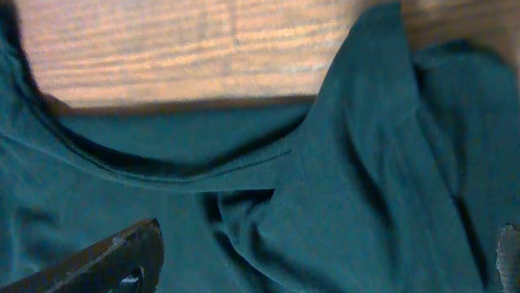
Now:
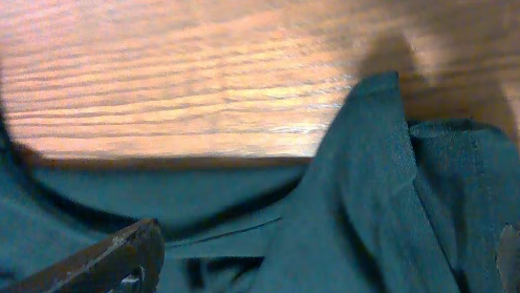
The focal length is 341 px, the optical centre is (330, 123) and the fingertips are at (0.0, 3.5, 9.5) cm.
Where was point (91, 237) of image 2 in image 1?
[116, 178]
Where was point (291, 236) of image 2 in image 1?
[300, 167]
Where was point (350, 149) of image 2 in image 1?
[354, 80]
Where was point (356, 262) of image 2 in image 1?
[362, 189]
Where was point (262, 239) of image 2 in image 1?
[273, 172]
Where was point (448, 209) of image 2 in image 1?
[449, 137]
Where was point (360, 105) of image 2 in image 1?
[363, 36]
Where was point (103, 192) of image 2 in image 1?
[125, 136]
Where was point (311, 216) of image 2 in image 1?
[319, 147]
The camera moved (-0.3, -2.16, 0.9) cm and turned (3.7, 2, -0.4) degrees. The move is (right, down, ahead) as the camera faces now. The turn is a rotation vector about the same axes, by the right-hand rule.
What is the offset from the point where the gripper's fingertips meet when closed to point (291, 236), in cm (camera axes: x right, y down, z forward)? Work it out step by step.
Match in image 1: (300, 167)
Lens distortion: small
With the camera's turn undone = (300, 167) rotated by (-3.7, -2, 0.4) degrees = (287, 190)
Disparity in y = 190 - 236 = -46 px
Pixels from centre = 190 - 123 = 67 px
Depth = (focal length * move down - pixels from centre * move ahead) / disparity = (341 * (-2.16) - 67 * 0.9) / (-46) = (-736.56 - 60.3) / (-46) = -796.86 / (-46) = 17.3 cm
Right of the camera = (x - centre x) * depth / focal length = (291 - 330) * 17.3 / 341 = -2.0 cm
Down from the camera = (y - centre y) * depth / focal length = (236 - 123) * 17.3 / 341 = 5.7 cm
Offset = (right, down, depth) - fingertips = (-2.0, 5.7, 17.3) - (0.0, 3.5, 9.5) = (-2.0, 2.2, 7.8) cm
Would the fingertips close on that exact spot? no
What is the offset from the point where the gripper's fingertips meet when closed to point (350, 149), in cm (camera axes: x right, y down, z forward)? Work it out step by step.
Match in image 1: (354, 80)
Lens distortion: small
With the camera's turn undone = (354, 80) rotated by (-3.7, -2, 0.4) degrees = (342, 102)
Disparity in y = 102 - 149 = -47 px
Pixels from centre = 102 - 123 = -21 px
Depth = (focal length * move down - pixels from centre * move ahead) / disparity = (341 * (-2.16) - (-21) * 0.9) / (-47) = (-736.56 - (-18.9)) / (-47) = -717.66 / (-47) = 15.3 cm
Right of the camera = (x - centre x) * depth / focal length = (350 - 330) * 15.3 / 341 = 0.9 cm
Down from the camera = (y - centre y) * depth / focal length = (149 - 123) * 15.3 / 341 = 1.2 cm
Offset = (right, down, depth) - fingertips = (0.9, 1.2, 15.3) - (0.0, 3.5, 9.5) = (0.9, -2.3, 5.8) cm
Would the fingertips close on that exact spot? no
